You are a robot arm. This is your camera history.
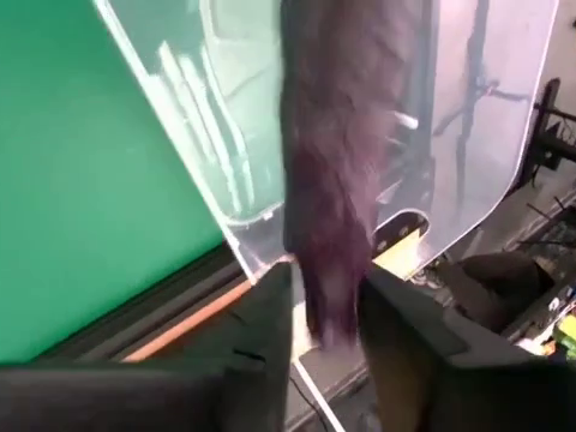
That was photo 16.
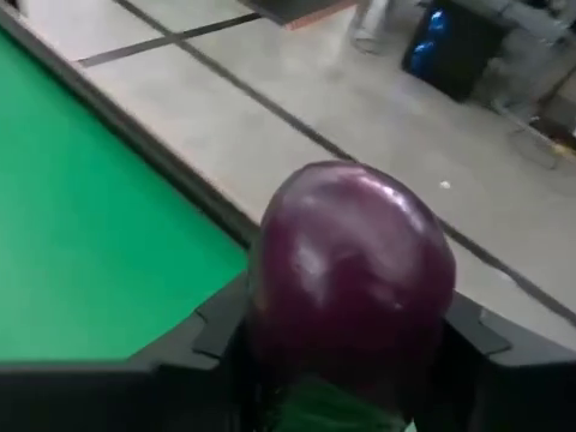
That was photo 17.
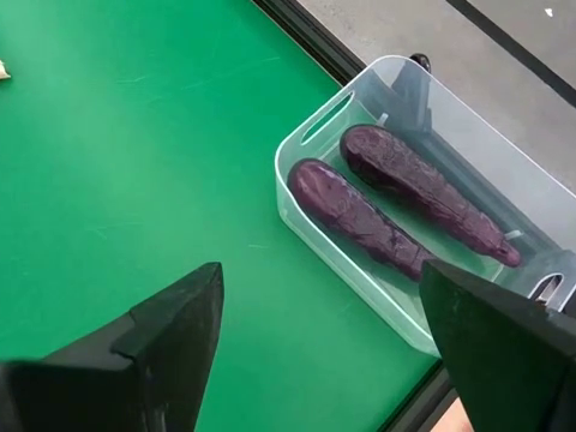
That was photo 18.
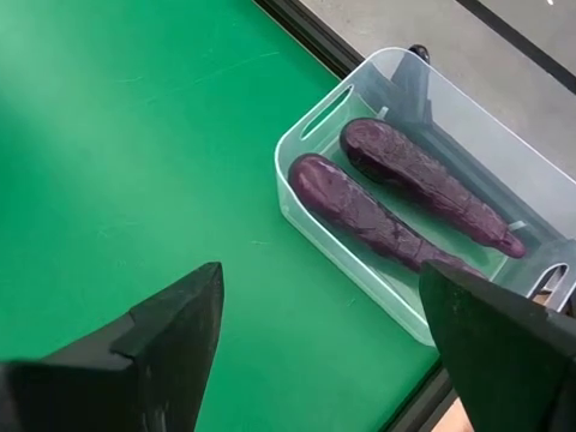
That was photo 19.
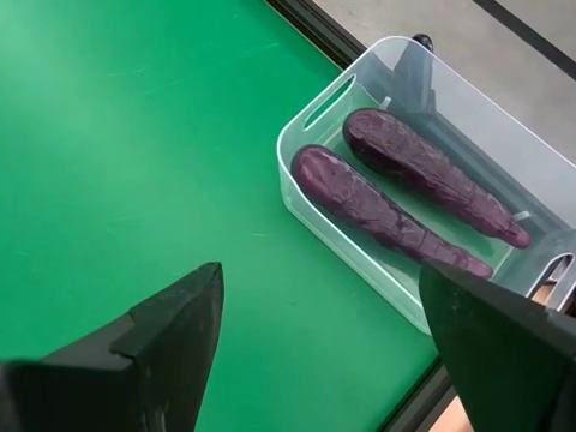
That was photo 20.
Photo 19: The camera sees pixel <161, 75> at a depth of 345 mm.
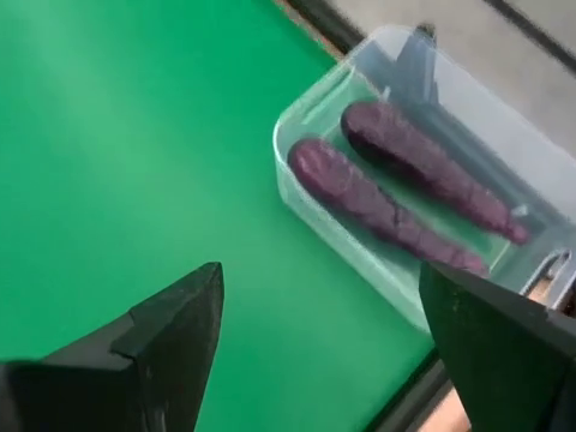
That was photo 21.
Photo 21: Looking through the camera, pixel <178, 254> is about 295 mm away.
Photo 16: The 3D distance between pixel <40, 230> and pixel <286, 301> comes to 136 mm.
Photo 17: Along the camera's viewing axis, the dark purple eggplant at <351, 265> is 64 mm out.
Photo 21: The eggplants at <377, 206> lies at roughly 278 mm from the camera.
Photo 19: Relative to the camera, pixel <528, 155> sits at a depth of 271 mm.
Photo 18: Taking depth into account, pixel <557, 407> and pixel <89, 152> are 340 mm apart.
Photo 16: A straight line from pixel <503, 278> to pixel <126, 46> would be 2255 mm long.
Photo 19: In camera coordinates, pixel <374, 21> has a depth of 1429 mm.
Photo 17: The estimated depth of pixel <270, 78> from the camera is 2042 mm.
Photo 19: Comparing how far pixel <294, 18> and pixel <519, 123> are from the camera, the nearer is pixel <294, 18>.
